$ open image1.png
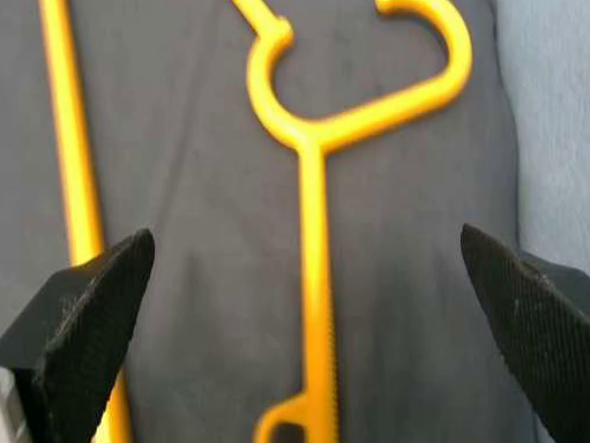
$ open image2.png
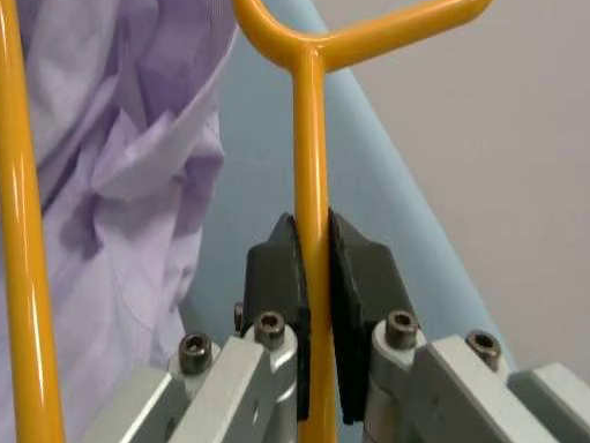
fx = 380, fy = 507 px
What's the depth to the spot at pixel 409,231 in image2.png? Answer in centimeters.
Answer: The spot at pixel 409,231 in image2.png sits 54.0 cm from the camera.
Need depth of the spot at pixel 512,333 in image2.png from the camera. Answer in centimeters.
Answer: The camera is separated from the spot at pixel 512,333 in image2.png by 63.7 cm.
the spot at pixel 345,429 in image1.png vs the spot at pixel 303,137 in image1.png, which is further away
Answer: Comparing the spot at pixel 345,429 in image1.png with the spot at pixel 303,137 in image1.png, the object at greater depth is the spot at pixel 303,137 in image1.png.
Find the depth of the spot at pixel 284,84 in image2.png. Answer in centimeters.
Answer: The distance between the lens and the spot at pixel 284,84 in image2.png is 59.1 cm.
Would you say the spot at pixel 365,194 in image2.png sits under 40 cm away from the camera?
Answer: no
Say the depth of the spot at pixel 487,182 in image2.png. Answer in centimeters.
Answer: The depth of the spot at pixel 487,182 in image2.png is 64.9 cm.
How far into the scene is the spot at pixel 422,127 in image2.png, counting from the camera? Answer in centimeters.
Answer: Measured from the camera, the spot at pixel 422,127 in image2.png is 68.0 cm away.
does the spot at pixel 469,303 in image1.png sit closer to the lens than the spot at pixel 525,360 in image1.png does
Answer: no
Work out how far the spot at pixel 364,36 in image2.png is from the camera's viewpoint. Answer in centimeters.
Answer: The depth of the spot at pixel 364,36 in image2.png is 14.9 cm.
